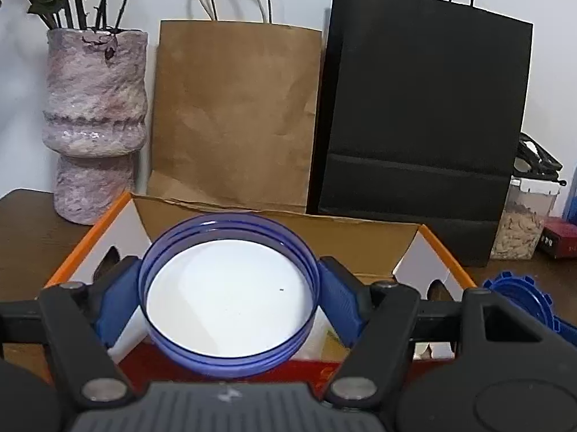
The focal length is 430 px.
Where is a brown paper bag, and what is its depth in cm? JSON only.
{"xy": [234, 87], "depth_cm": 50.9}
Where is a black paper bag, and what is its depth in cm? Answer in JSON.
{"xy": [419, 128], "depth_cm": 46.1}
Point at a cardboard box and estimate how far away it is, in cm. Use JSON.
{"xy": [374, 249], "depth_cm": 44.8}
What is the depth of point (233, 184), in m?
0.521
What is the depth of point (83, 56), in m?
0.442
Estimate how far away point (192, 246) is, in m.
0.153
